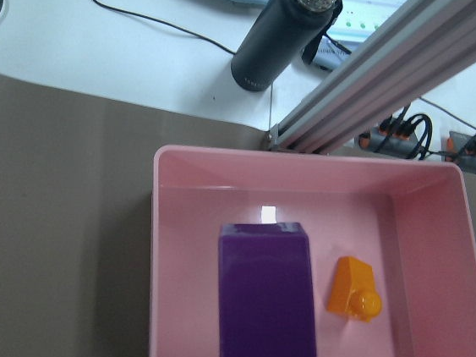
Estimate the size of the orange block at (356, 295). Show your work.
Actual size ≈ 6.4 cm
Edge pixels: (350, 318), (365, 263)
Apparent size = √((365 − 350)² + (318 − 263)²) = 57 px
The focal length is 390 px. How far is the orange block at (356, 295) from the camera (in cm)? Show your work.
Distance = focal length × actual size / apparent size = 390 × 6.4 / 57 = 43.8 cm
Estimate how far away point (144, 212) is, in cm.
40.5
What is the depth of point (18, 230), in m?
0.37
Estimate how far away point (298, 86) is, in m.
0.63
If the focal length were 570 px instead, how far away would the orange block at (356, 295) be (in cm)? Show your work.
Distance = focal length × actual size / apparent size = 570 × 6.4 / 57 = 64.0 cm
